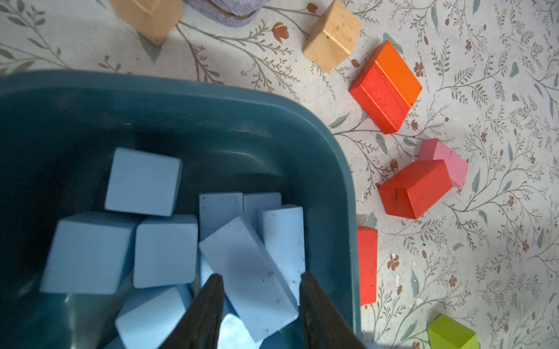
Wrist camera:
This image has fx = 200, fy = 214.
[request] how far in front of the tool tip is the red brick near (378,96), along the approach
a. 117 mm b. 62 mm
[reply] a. 117 mm
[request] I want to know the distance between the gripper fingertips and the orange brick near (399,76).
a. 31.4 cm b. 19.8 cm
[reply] b. 19.8 cm
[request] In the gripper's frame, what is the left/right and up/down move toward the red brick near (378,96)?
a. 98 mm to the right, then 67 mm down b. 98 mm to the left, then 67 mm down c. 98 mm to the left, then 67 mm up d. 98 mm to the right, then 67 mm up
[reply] d. 98 mm to the right, then 67 mm up
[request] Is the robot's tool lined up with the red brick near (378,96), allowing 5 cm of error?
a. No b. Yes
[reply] a. No
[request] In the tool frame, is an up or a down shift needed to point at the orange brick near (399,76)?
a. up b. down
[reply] a. up
